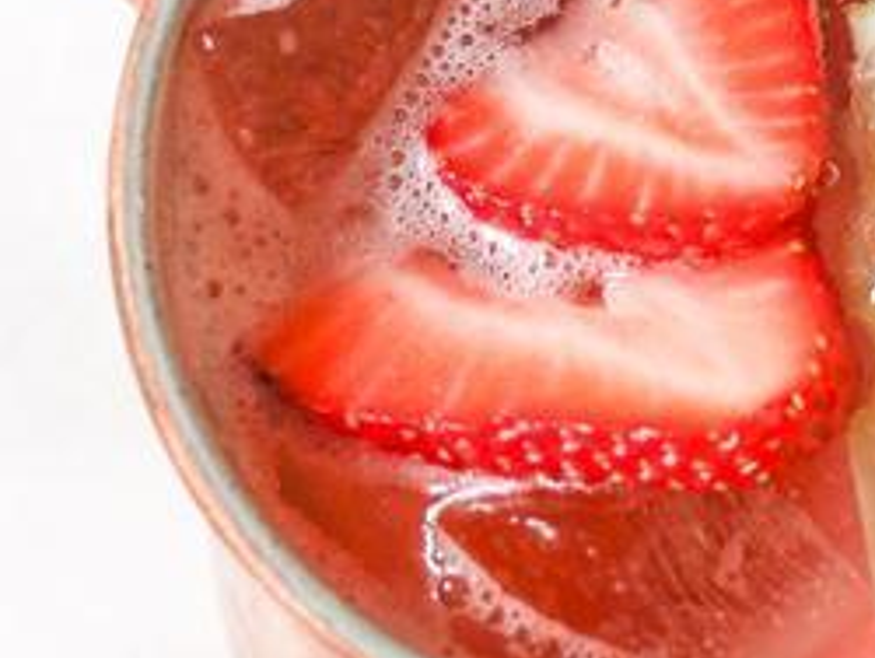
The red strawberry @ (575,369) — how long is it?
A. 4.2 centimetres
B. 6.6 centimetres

A

